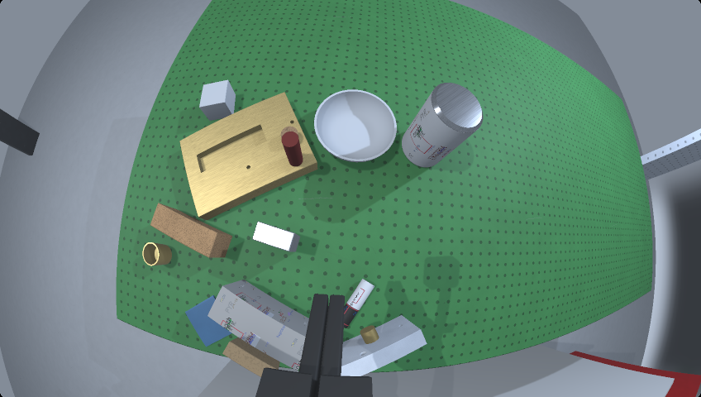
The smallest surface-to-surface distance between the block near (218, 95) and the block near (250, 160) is 14 millimeters.
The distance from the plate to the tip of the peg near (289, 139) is 60 millimeters.
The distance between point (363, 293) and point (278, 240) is 122 millimeters.
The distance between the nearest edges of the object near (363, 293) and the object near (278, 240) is 89 millimeters.
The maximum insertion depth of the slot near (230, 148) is 13 millimeters.
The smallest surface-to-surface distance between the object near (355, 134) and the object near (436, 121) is 16 millimeters.
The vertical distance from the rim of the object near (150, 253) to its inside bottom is 26 millimeters.
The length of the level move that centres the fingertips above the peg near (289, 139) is 148 millimeters.
